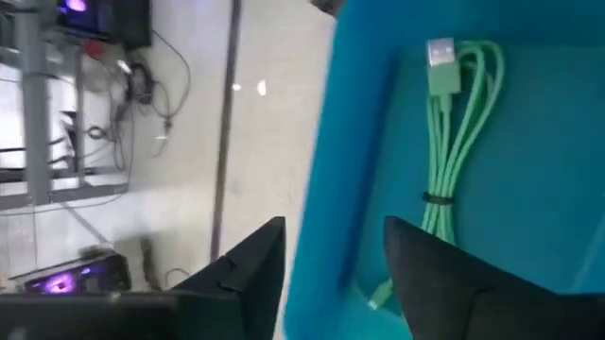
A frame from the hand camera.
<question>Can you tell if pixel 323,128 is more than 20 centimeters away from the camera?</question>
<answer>No.</answer>
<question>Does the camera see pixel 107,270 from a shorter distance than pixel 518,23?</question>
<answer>No.</answer>
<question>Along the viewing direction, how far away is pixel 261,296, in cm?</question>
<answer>7.2</answer>
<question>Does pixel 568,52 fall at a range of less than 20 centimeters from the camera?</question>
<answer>Yes.</answer>
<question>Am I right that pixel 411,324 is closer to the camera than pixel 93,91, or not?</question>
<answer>Yes.</answer>
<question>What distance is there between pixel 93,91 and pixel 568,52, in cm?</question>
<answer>294.1</answer>
